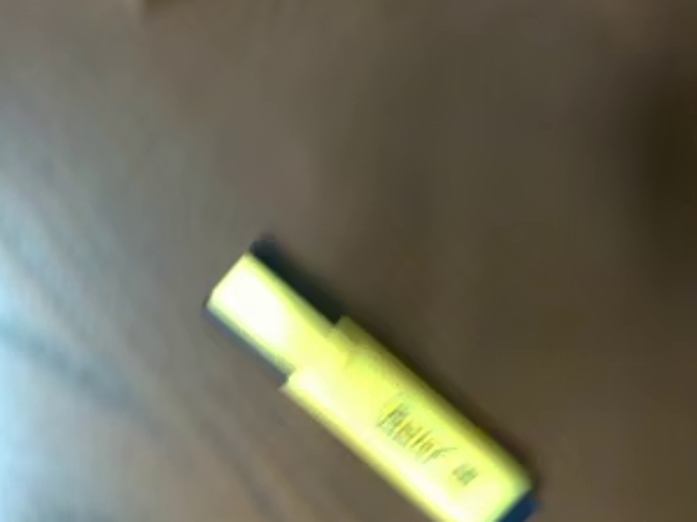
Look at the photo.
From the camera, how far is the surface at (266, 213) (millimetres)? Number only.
225
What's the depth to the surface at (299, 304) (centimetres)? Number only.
21.5
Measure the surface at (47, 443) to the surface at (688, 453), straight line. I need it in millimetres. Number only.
199
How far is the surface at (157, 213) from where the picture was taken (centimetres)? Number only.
21.9
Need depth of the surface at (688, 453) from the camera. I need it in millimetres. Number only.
250
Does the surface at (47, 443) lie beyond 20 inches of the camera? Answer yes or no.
No.
